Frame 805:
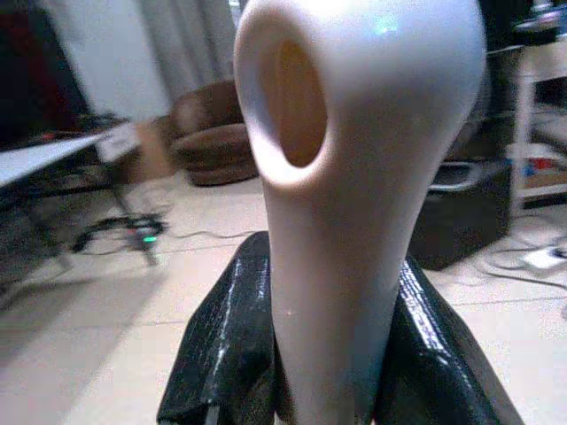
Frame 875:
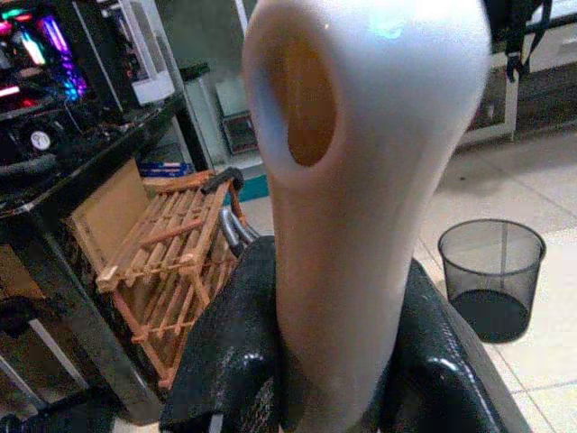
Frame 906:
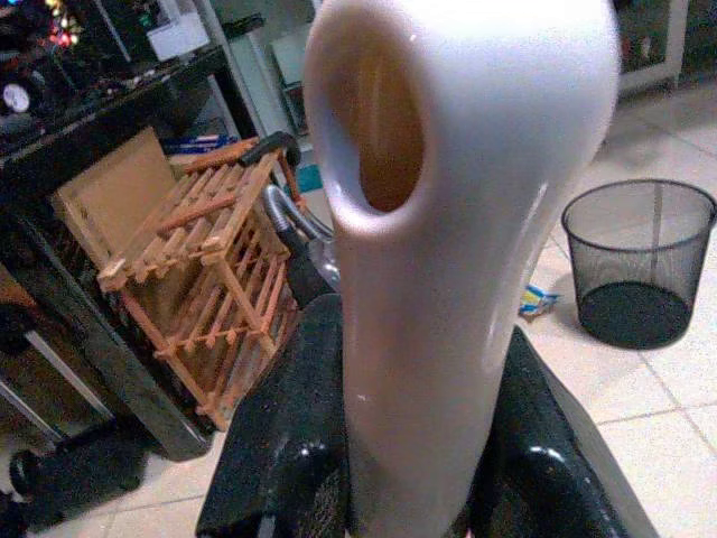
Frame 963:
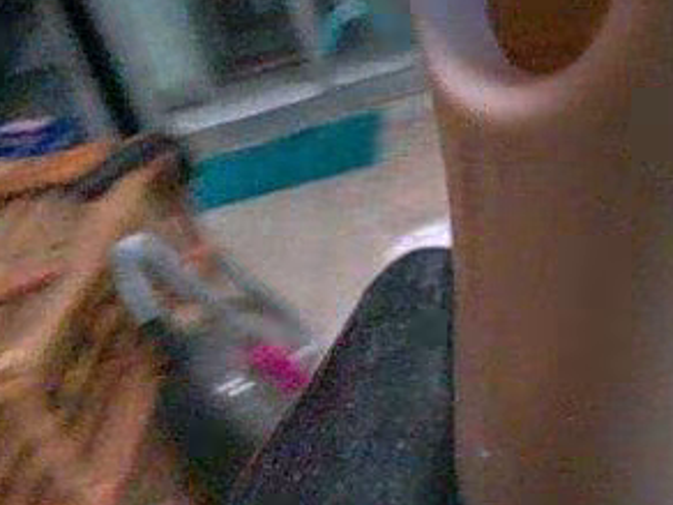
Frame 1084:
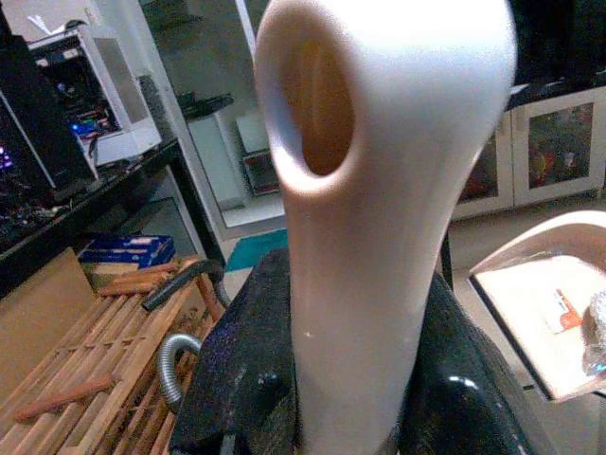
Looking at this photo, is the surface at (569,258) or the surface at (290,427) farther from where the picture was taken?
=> the surface at (569,258)
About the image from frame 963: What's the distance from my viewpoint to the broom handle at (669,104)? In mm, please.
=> roughly 51 mm
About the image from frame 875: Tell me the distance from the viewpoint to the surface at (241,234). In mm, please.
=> roughly 1269 mm
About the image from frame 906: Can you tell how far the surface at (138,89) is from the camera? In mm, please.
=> roughly 1168 mm
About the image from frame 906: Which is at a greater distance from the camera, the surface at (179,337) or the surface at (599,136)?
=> the surface at (179,337)
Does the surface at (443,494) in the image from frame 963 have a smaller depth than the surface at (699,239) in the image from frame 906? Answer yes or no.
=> yes
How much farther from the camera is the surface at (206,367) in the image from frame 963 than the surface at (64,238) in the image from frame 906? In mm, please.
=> 390 mm
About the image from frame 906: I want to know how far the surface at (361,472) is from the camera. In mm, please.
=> roughly 62 mm
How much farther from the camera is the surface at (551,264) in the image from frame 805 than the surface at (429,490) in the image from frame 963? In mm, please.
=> 1011 mm
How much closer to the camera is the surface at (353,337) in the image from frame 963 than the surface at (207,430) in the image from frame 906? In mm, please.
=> 951 mm
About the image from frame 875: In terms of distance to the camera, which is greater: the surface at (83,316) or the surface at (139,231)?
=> the surface at (139,231)
